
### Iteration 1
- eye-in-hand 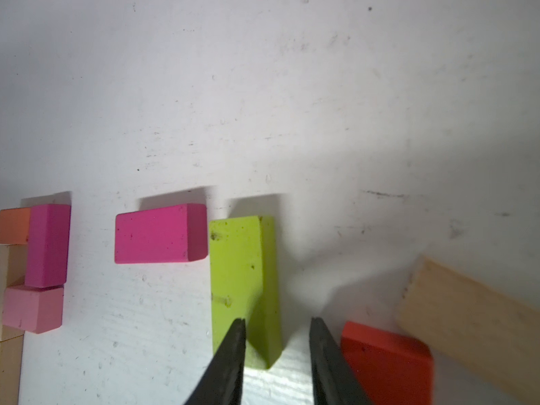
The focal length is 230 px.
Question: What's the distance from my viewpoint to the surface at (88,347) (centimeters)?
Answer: 17.2 centimeters.

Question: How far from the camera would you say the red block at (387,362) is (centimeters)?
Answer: 7.8 centimeters.

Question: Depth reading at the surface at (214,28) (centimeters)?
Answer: 14.1 centimeters.


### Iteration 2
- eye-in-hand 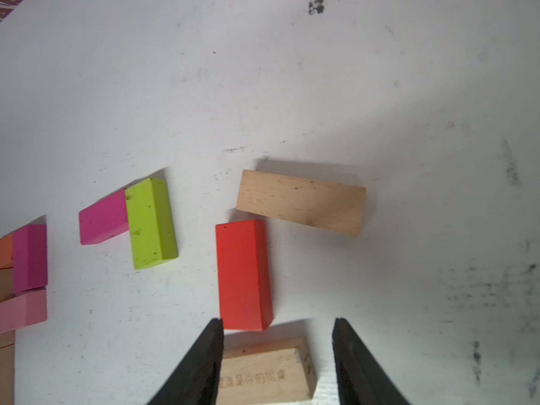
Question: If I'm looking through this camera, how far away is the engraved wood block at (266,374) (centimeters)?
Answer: 12.8 centimeters.

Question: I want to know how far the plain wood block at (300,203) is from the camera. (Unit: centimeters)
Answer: 13.0 centimeters.

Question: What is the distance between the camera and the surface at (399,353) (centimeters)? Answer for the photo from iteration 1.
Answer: 7.7 centimeters.

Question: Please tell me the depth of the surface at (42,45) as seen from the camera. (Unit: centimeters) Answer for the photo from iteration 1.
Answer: 24.4 centimeters.

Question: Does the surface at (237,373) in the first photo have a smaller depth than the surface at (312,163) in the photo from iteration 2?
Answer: Yes.

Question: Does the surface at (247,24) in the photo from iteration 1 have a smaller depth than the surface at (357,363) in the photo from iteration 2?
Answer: No.

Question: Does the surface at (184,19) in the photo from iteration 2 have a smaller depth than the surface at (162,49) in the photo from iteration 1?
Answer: No.

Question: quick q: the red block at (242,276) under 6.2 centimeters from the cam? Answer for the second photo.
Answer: No.

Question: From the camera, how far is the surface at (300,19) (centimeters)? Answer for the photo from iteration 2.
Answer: 15.7 centimeters.

